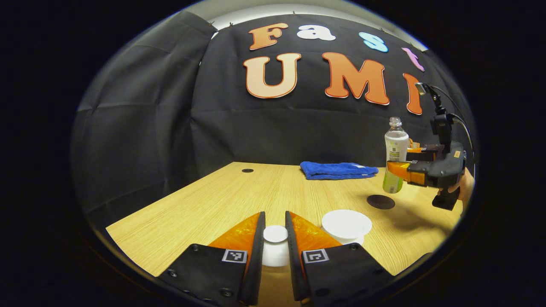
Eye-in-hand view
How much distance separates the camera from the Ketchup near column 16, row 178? Not in the image.
Where in the image do you see the pale wood-grain worktop, and how far from the camera (in m)? column 239, row 200, 0.363 m
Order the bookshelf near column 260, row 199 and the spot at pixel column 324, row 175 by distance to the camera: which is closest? Not visible.
Please give distance of the spot at pixel column 208, row 204 from the spot at pixel column 311, row 143. 0.557 m.
